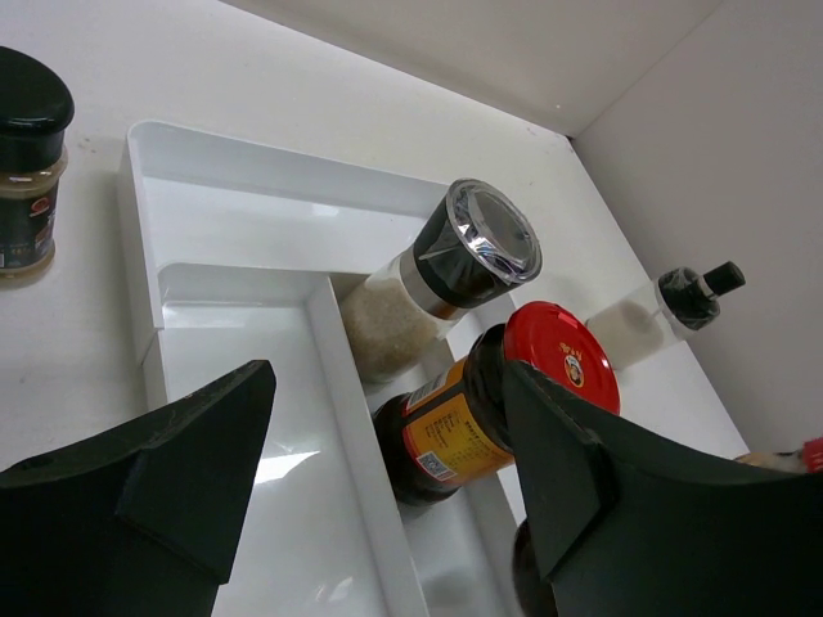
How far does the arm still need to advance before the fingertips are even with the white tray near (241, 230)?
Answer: 0.172 m.
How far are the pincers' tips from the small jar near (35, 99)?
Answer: 0.160 m.
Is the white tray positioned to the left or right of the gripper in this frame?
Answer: Left.
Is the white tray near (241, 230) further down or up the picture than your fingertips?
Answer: Up.
